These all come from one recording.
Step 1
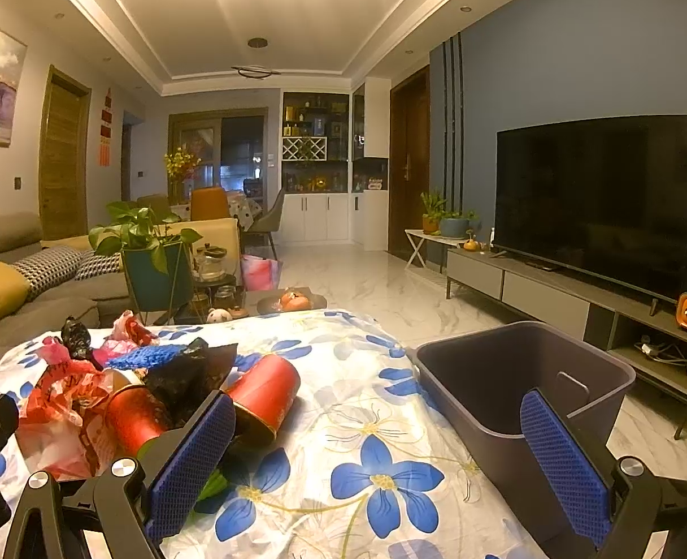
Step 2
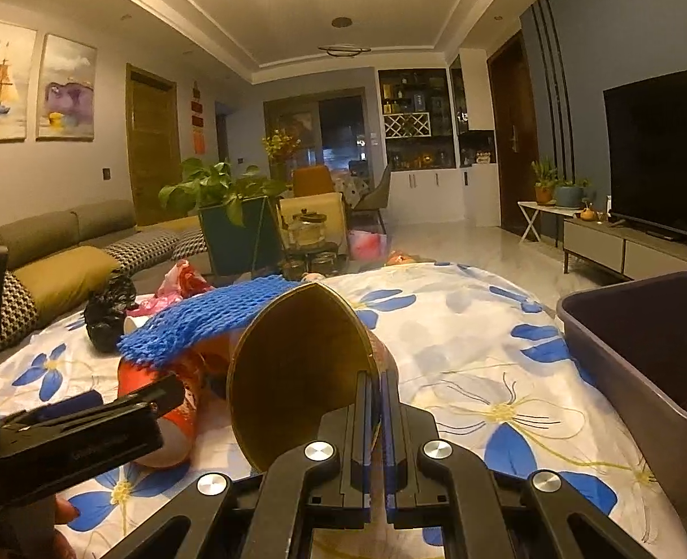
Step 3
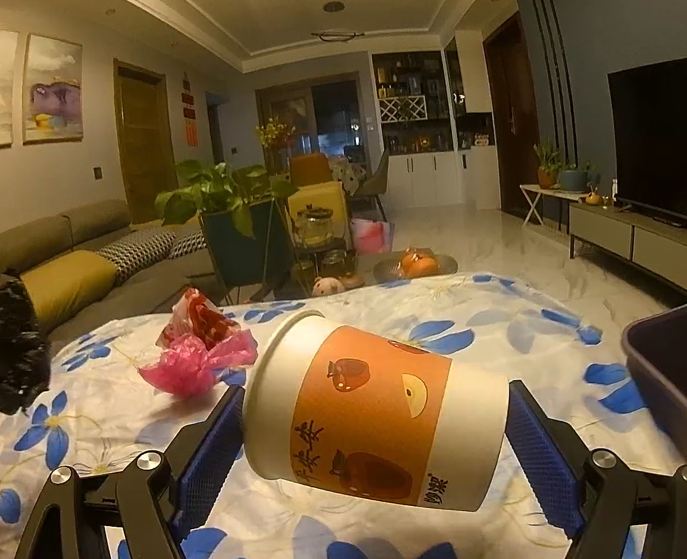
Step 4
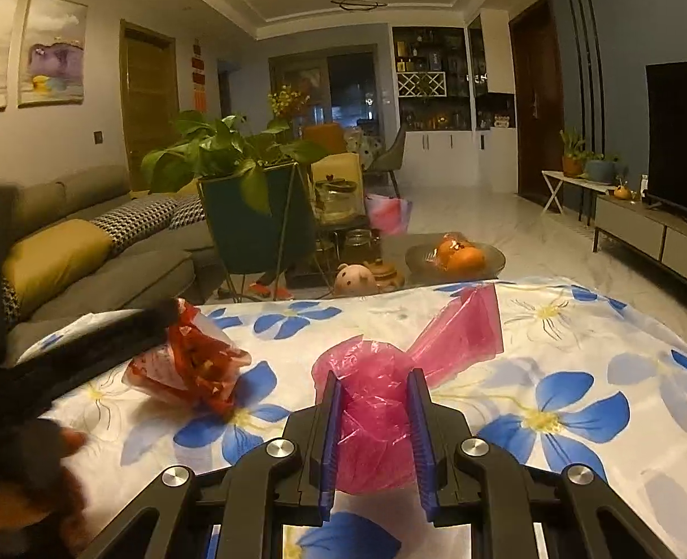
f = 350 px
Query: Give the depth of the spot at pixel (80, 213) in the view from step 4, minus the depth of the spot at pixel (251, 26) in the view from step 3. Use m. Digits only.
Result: -1.66
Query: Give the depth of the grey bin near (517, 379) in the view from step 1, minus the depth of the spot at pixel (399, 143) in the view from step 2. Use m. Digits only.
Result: -4.24
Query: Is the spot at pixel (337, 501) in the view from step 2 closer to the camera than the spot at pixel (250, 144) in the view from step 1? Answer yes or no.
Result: Yes.
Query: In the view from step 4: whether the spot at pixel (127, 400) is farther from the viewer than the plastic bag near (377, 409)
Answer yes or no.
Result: Yes.
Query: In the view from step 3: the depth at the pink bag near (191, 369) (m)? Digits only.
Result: 0.28
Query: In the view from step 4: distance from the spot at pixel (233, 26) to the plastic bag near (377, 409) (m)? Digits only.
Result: 4.63
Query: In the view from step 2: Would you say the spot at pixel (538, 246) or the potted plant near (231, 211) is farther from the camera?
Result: spot at pixel (538, 246)
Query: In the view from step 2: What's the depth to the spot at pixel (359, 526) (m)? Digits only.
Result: 0.06
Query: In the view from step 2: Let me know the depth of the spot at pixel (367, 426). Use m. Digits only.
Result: 0.09
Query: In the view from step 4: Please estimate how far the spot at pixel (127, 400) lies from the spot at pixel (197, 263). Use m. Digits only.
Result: 1.32
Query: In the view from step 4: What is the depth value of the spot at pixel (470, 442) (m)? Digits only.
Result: 0.07
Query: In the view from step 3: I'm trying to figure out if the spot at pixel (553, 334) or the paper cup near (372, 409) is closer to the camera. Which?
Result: paper cup near (372, 409)
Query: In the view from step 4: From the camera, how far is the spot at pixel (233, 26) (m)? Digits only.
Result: 3.26
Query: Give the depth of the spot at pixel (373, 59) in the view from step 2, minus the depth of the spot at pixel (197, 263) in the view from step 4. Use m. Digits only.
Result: 2.90
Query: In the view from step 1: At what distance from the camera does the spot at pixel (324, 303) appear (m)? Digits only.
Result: 1.12
